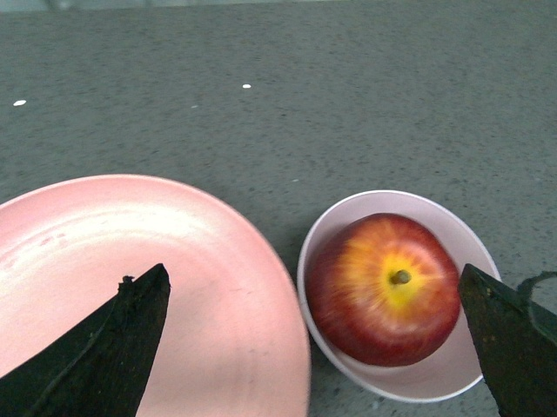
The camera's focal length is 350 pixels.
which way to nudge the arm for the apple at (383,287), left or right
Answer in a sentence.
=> Measured against the claw, the apple at (383,287) lies right.
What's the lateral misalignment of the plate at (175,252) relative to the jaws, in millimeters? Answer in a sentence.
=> Measured sideways from the fingers, the position of the plate at (175,252) is 77 mm left.
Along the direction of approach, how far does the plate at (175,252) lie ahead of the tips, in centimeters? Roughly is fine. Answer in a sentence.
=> The along-axis distance from the fingertips to the plate at (175,252) works out to 10 cm.
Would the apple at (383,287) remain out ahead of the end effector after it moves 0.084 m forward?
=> No
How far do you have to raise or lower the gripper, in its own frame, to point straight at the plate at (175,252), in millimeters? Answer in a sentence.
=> In the tool frame, the vertical correction needed to align with the plate at (175,252) is 67 mm down.
